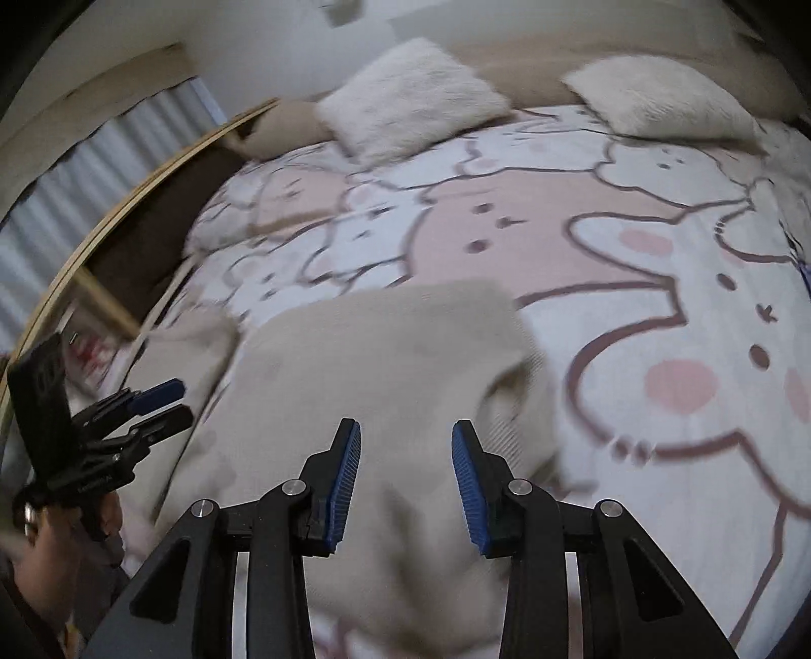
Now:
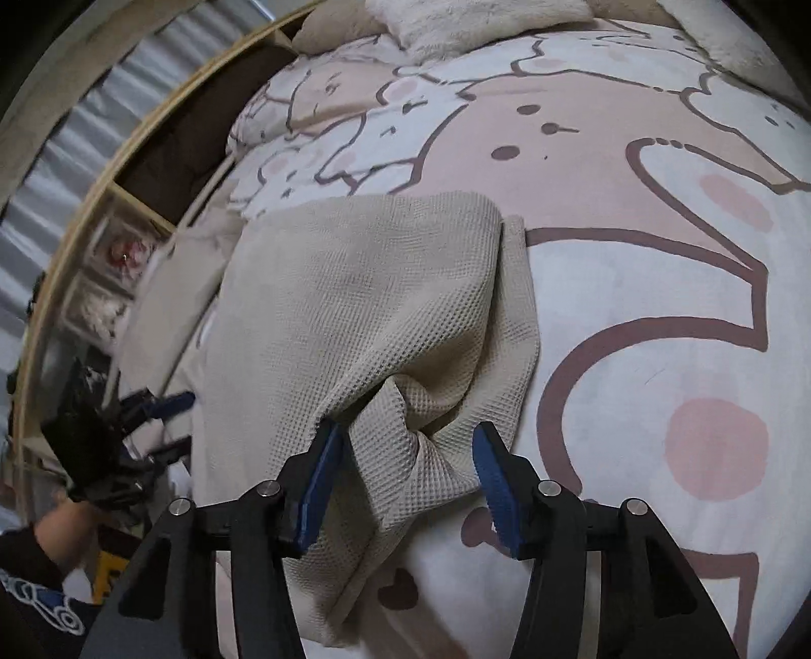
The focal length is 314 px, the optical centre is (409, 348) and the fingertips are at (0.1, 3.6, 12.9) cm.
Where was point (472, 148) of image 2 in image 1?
[449, 246]
